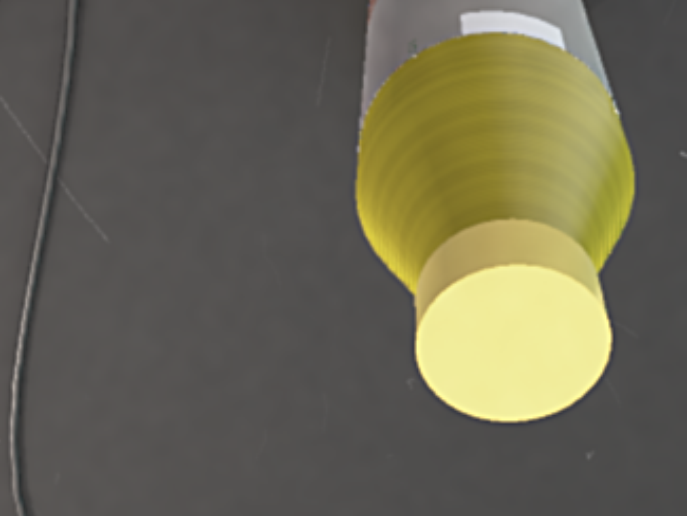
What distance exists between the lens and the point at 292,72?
33.0 centimetres

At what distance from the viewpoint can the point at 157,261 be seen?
14.40 inches

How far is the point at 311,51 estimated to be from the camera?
32.6 cm

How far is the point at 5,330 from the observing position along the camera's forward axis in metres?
0.38

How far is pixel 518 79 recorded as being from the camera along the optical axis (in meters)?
0.21

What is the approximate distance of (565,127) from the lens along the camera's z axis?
0.21m

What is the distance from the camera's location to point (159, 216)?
1.172 feet

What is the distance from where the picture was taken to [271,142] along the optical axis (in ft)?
1.12

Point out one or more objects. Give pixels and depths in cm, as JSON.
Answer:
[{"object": "bottle", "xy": [491, 161], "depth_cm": 19.9}]
